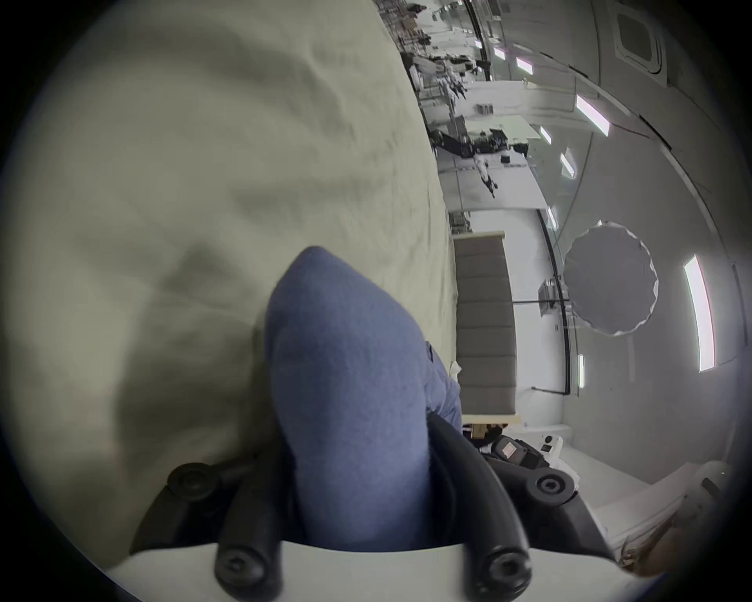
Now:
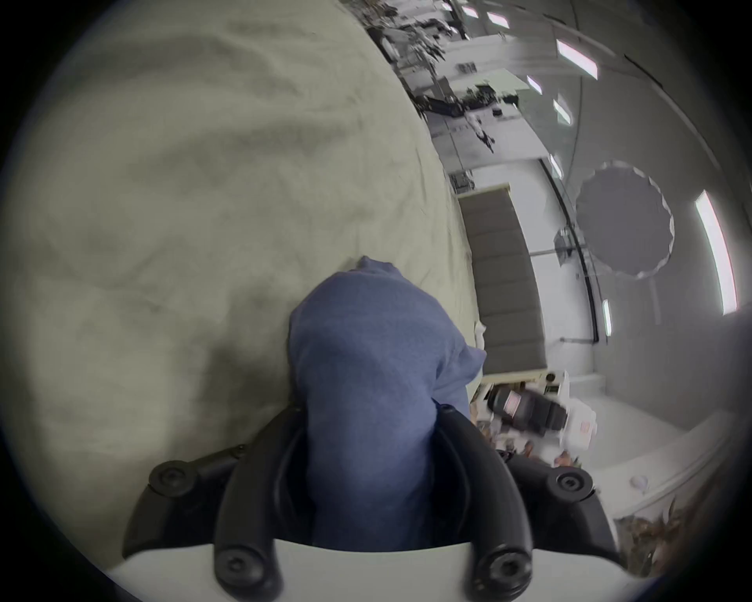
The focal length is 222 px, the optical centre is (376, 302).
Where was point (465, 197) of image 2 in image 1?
[460, 239]
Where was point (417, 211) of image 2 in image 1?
[422, 254]
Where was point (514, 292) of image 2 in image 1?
[493, 336]
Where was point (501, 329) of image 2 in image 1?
[475, 372]
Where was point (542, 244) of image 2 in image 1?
[526, 294]
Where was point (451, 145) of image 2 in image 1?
[455, 185]
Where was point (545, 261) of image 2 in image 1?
[526, 310]
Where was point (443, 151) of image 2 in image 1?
[447, 189]
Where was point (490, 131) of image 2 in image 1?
[495, 176]
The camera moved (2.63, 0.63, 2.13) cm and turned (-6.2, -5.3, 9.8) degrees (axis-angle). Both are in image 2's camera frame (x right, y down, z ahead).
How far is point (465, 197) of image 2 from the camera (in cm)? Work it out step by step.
In image 1: (460, 239)
Lens distortion: too large to triangulate
Estimated depth: about 128.8 cm
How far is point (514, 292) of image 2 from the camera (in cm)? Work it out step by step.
In image 1: (493, 336)
Lens distortion: too large to triangulate
Estimated depth: about 103.6 cm
